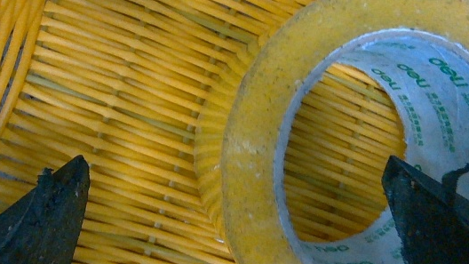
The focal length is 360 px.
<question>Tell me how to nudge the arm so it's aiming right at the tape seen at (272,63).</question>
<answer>0.009m right, then 0.029m up</answer>
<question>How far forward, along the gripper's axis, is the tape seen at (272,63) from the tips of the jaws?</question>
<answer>0.008m</answer>
